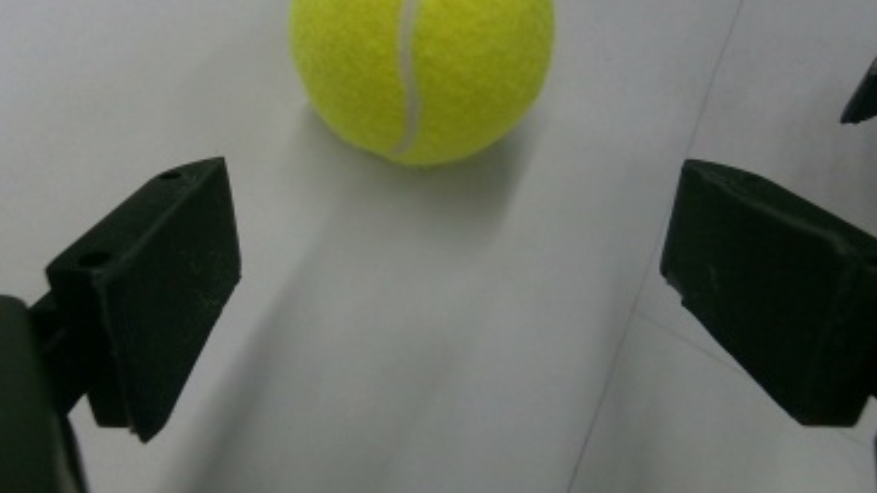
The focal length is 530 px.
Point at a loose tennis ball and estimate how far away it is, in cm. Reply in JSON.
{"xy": [424, 44], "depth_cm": 10.7}
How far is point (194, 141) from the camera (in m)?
0.147
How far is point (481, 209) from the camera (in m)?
0.154
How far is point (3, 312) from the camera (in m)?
0.067
